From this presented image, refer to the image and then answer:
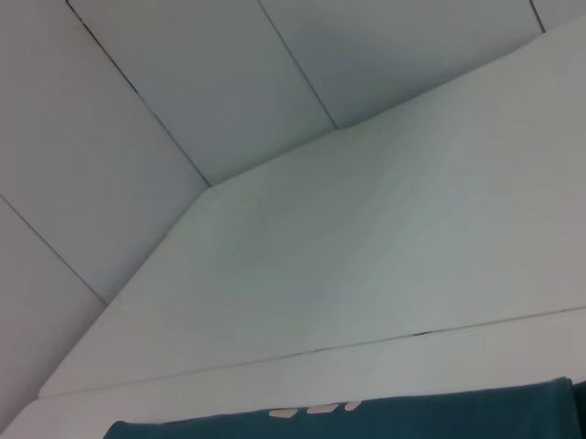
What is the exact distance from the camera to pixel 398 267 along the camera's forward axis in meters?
0.570

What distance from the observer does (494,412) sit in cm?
36.3

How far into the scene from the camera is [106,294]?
1.080m

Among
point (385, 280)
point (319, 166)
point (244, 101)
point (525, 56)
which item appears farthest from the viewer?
point (244, 101)

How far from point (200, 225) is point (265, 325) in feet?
1.666

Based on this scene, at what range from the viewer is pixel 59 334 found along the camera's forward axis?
99.8 centimetres

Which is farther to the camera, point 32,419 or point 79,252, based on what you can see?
point 79,252

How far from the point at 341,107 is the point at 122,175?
476 millimetres

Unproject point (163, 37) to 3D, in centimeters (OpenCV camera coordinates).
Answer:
(-26.4, -36.1, 109.8)

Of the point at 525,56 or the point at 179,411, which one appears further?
the point at 525,56

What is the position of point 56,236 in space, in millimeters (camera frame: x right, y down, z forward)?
(-445, 27, 1029)

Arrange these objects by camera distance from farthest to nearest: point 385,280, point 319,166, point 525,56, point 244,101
1. point 244,101
2. point 319,166
3. point 525,56
4. point 385,280

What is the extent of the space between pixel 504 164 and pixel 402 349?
264mm

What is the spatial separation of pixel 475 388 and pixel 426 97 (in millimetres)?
629

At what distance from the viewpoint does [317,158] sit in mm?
1002

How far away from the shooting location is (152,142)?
1.224 meters

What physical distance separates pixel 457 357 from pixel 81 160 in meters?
0.891

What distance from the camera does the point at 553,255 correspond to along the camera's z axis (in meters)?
0.453

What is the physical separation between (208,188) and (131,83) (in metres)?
0.285

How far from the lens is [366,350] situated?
1.619 feet

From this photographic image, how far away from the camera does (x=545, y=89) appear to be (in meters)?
0.697

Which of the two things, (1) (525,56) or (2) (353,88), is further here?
(2) (353,88)

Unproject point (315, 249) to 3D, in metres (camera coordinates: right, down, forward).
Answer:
(0.022, 0.036, 0.716)
